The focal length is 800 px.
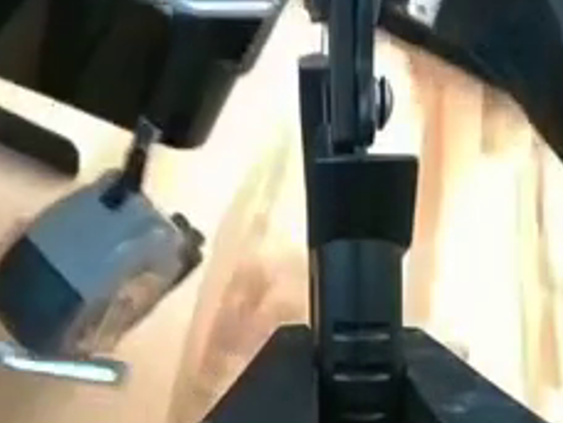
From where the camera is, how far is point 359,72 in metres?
0.09

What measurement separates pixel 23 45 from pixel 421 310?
25.7 centimetres

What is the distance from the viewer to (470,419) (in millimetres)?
76

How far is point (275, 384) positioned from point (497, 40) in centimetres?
16.4

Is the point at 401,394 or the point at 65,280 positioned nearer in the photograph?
the point at 401,394

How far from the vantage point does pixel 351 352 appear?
0.09 m

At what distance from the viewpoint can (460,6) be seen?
0.761 ft

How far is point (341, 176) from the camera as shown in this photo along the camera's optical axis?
91 millimetres

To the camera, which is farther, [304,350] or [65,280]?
[65,280]

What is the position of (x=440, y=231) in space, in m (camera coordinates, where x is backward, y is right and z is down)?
(-0.483, 0.096, 0.012)

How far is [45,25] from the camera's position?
24.8 cm

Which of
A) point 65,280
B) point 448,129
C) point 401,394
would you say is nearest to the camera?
point 401,394

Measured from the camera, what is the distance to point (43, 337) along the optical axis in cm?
23.0

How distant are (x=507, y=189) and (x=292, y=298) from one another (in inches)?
8.39

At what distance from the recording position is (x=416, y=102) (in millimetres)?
570

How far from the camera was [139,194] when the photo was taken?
0.770ft

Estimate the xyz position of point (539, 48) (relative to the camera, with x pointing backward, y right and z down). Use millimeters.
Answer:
(-204, 66, -42)

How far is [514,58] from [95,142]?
260 mm

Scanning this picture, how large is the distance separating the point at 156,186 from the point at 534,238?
251 mm

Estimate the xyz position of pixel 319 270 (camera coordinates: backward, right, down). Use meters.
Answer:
(-0.093, 0.004, 0.007)

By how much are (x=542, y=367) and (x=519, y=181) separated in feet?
0.53

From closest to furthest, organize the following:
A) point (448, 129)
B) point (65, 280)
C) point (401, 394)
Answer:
point (401, 394), point (65, 280), point (448, 129)
